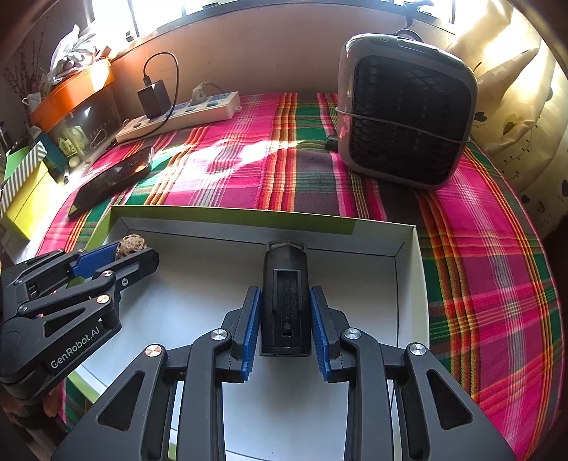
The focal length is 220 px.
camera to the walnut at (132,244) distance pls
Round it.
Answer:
13 cm.
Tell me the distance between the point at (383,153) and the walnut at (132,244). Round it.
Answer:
21 cm.
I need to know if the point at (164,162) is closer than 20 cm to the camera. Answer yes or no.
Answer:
No.
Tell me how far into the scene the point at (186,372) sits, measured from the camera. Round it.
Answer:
6 cm.
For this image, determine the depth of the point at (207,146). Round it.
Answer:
25 cm.
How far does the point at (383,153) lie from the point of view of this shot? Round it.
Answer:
16 cm.
